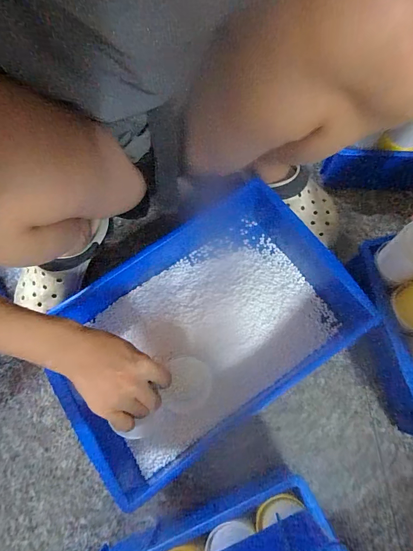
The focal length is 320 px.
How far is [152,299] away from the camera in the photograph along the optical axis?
1.708ft

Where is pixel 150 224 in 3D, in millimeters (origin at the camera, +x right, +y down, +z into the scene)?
(-105, -95, 598)

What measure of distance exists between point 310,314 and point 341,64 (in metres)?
0.401

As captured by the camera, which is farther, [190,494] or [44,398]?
[44,398]

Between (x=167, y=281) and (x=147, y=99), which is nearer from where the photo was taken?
(x=147, y=99)

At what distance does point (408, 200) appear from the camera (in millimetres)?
525

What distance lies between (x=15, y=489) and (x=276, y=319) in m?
0.476

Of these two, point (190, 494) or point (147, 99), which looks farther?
point (190, 494)

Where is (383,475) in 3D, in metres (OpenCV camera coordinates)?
(0.260, 0.294, 0.469)

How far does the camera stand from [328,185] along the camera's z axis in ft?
1.990

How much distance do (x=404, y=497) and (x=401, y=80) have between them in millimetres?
542

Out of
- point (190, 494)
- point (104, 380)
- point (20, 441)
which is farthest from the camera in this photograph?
point (20, 441)

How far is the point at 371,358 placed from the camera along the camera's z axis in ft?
1.661

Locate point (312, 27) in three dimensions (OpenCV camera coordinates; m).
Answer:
(0.060, -0.141, 0.182)

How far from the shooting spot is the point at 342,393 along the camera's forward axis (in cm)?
50.1

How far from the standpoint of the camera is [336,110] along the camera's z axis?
0.216m

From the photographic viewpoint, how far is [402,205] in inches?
20.92

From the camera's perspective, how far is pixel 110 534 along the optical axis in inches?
18.28

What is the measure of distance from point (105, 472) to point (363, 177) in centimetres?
60.5

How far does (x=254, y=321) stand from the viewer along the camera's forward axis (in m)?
0.490

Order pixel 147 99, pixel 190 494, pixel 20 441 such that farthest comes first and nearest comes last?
pixel 20 441 > pixel 190 494 > pixel 147 99

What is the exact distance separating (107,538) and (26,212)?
1.614 feet

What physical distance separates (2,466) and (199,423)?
1.048 ft
